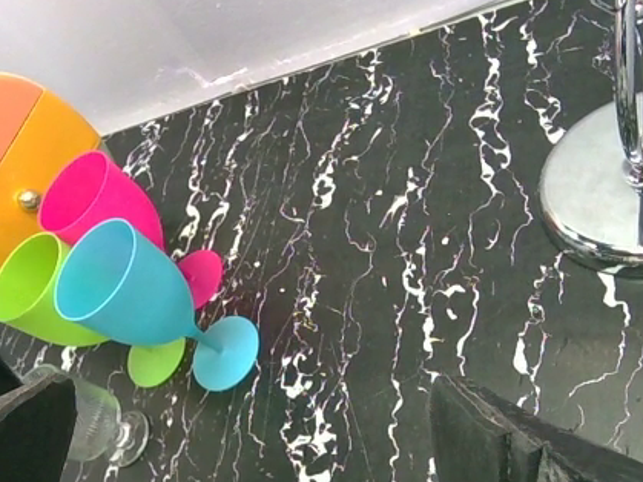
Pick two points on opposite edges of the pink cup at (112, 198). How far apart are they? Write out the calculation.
True span ≈ 9.5 cm
Endpoints: (45, 196), (150, 200)
Span in the image = √((150 - 45)² + (200 - 196)²) = 105 px
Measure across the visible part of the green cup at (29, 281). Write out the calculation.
True span ≈ 8.8 cm
Endpoints: (16, 249), (55, 342)
Span in the image = √((55 - 16)² + (342 - 249)²) = 101 px
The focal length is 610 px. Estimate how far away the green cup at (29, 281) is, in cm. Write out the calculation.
Depth = focal length × true span / span in the image = 610 × 8.8 / 101 = 53.1 cm
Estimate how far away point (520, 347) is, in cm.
42.1
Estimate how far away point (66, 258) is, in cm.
46.8
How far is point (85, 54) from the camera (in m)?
0.781
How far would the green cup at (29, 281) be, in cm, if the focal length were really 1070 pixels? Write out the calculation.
Depth = focal length × true span / span in the image = 1070 × 8.8 / 101 = 93.2 cm
